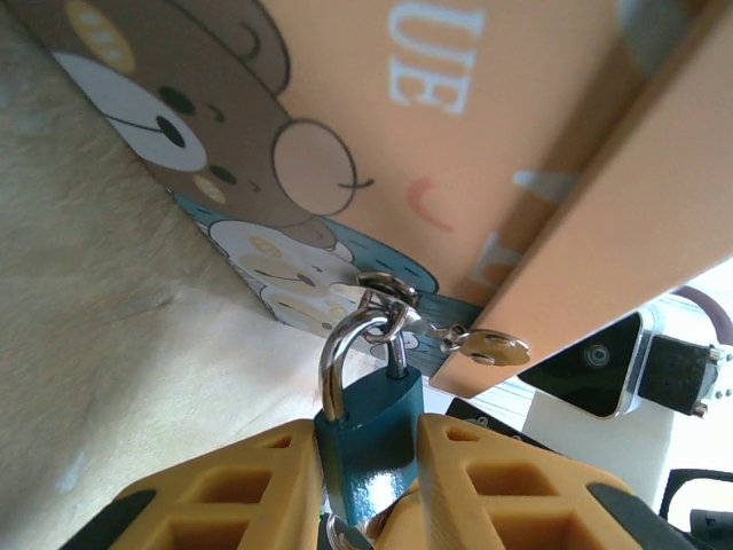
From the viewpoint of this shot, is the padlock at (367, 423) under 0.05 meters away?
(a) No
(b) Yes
a

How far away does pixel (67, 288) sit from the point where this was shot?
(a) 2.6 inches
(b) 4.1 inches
a

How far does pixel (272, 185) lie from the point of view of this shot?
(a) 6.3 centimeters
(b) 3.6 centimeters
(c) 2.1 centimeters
a

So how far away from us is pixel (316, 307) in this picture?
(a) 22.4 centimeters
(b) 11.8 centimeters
b

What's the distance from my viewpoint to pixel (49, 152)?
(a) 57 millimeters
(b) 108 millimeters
a

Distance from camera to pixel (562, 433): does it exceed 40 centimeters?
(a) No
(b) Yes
a

